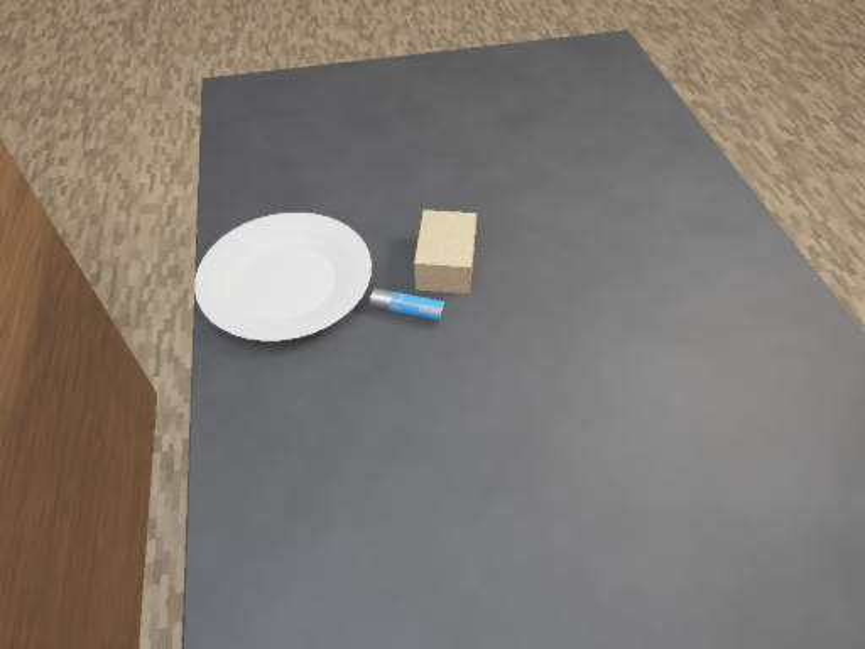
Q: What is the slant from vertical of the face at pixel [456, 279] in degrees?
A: around 0 degrees
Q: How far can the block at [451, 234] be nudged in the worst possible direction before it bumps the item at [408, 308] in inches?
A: around 0.7 in
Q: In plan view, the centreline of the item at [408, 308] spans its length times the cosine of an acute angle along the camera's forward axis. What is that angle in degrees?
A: around 74 degrees
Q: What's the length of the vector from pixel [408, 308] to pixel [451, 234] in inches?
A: around 3.3 in
